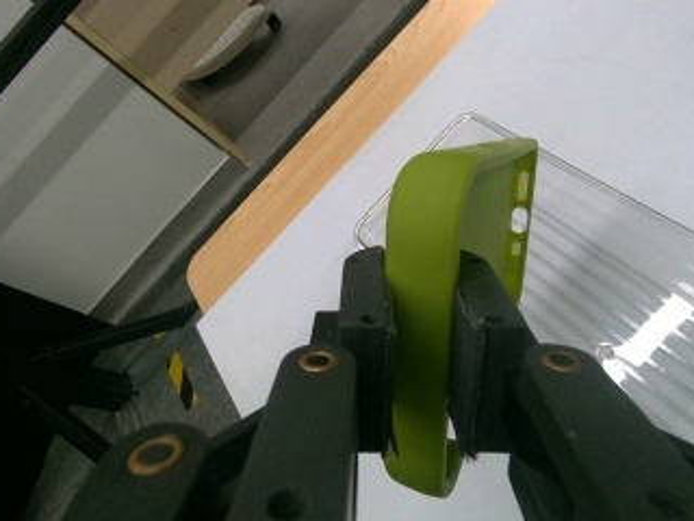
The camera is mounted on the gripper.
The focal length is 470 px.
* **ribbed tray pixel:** (686,315)
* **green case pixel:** (447,272)
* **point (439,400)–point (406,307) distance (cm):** 2
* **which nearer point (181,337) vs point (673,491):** point (673,491)
